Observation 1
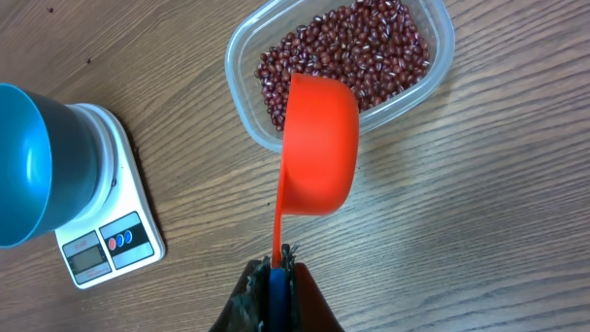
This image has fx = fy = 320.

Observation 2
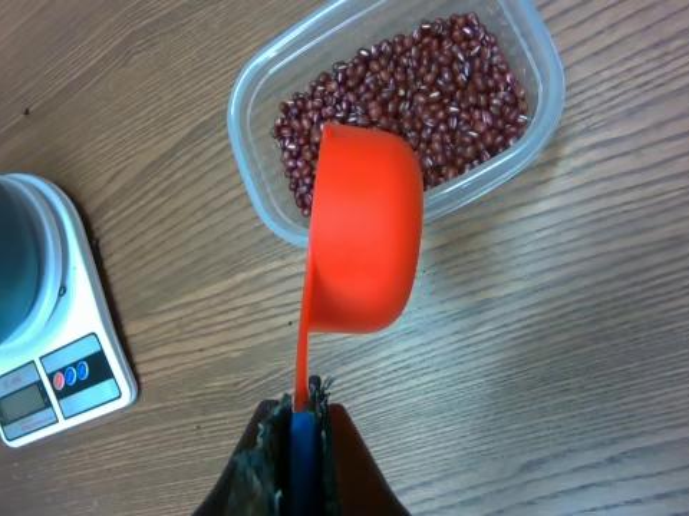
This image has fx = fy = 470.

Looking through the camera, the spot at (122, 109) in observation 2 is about 36.8 centimeters away.
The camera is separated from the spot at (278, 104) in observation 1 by 26.5 centimeters.
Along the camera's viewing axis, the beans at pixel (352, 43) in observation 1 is 24.9 centimeters out.
